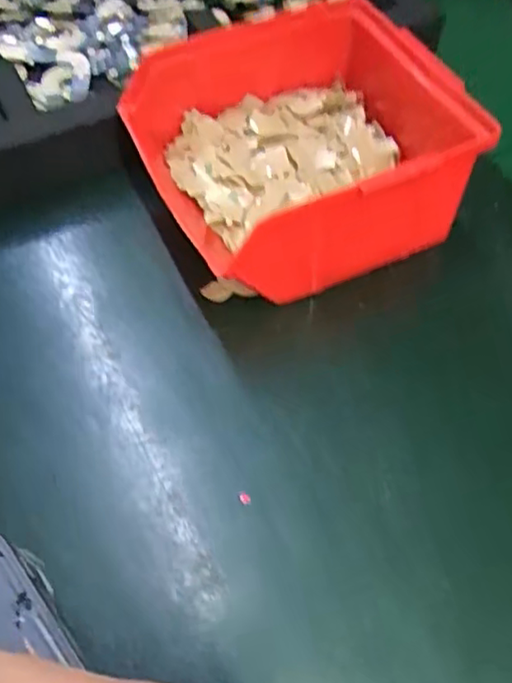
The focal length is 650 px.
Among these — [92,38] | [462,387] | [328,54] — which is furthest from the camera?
[92,38]

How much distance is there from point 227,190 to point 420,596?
0.20 metres

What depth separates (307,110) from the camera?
13.17 inches

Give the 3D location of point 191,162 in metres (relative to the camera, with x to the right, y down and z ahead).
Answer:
(-0.032, -0.088, 0.320)

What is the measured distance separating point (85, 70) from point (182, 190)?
0.13 meters

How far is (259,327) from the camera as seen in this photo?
0.31 metres

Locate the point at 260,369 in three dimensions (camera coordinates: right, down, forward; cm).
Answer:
(0.2, 1.3, 31.0)

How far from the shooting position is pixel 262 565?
0.29 meters

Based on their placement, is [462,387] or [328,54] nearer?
[462,387]

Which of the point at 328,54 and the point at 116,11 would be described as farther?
the point at 116,11

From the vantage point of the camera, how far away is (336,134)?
32.5 cm

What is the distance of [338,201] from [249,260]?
0.136ft

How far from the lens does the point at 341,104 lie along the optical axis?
0.33m

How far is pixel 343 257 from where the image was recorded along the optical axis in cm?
28.4

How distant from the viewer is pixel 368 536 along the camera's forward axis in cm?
28.3

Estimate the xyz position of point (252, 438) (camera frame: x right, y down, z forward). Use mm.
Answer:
(-2, 46, 308)

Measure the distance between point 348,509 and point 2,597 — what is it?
0.15m

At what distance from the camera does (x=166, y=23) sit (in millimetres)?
392

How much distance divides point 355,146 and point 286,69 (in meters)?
0.05

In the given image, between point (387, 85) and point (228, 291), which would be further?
point (387, 85)

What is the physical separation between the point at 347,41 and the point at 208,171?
0.325 feet

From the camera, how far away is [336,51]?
0.33 metres

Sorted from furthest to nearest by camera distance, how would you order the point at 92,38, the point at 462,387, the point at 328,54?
the point at 92,38, the point at 328,54, the point at 462,387
